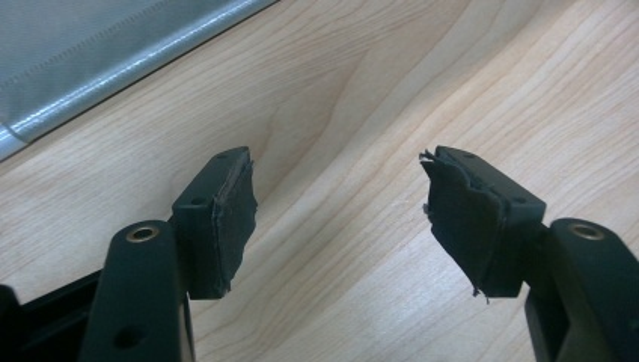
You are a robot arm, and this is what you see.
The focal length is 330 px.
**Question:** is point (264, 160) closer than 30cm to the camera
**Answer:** yes

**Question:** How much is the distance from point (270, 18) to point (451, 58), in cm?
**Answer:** roughly 9.4cm

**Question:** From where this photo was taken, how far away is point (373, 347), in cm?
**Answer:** roughly 13.6cm

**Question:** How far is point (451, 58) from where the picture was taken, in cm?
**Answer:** roughly 16.7cm

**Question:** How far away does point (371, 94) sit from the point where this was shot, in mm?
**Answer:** roughly 159mm

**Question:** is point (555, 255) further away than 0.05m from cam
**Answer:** yes

